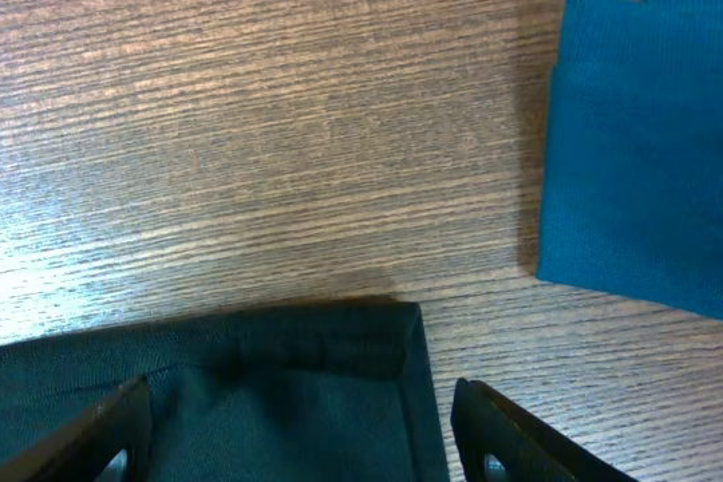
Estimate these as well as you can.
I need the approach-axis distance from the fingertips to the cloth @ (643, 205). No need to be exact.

It's 4 centimeters.

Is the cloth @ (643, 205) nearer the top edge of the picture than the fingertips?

Yes.

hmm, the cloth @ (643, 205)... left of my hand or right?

It's right for the cloth @ (643, 205).

